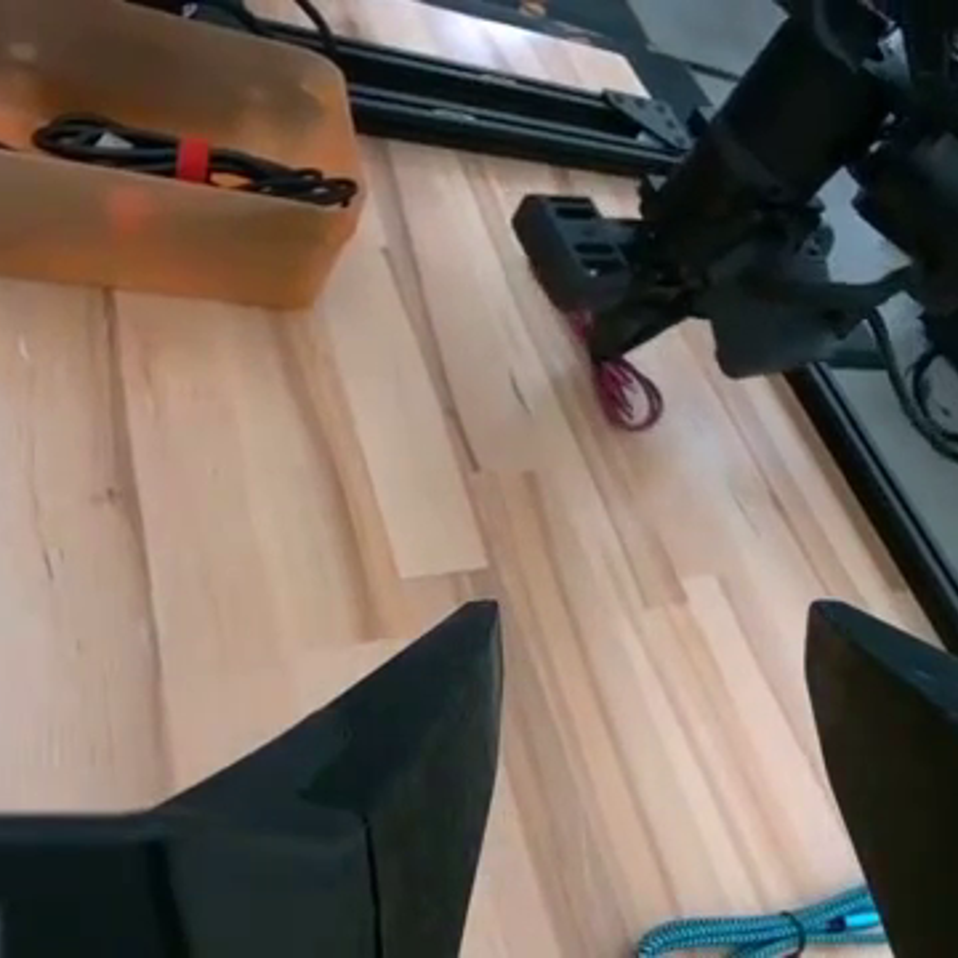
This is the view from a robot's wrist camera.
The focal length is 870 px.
Say how far the tool tip is from the orange bin seen at 25,214. 34.5 cm
